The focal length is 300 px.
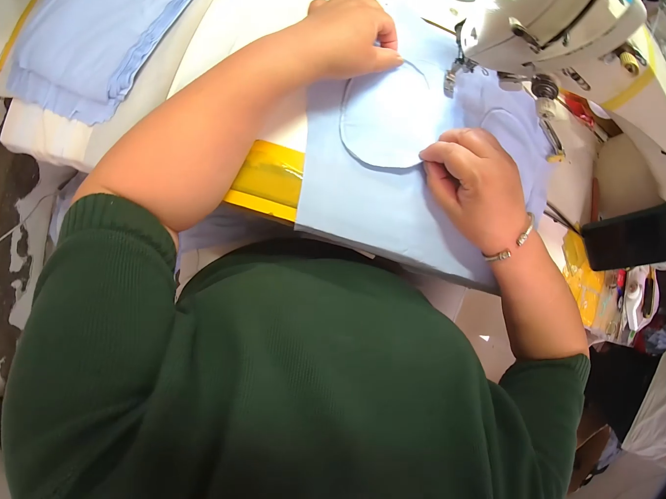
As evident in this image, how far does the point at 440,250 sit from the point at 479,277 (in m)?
0.061

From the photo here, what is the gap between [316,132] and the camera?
26.8 cm

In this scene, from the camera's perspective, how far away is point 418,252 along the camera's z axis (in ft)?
0.952

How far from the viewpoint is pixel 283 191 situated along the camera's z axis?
267 mm

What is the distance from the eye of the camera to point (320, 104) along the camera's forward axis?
0.265m

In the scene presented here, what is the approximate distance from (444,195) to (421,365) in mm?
147

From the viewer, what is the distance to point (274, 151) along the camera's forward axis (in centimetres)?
26.4

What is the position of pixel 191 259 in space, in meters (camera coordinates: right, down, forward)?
(-0.210, 0.017, 0.414)

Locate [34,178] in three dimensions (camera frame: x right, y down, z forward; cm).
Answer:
(-63.5, -15.3, 39.3)

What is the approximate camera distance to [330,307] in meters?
0.228

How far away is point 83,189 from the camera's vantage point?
16.4 centimetres

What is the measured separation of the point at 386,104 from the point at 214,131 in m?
0.172

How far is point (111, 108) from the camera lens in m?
0.227

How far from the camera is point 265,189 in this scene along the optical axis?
0.265 metres

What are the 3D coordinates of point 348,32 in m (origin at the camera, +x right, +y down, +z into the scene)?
(0.021, -0.165, 0.188)
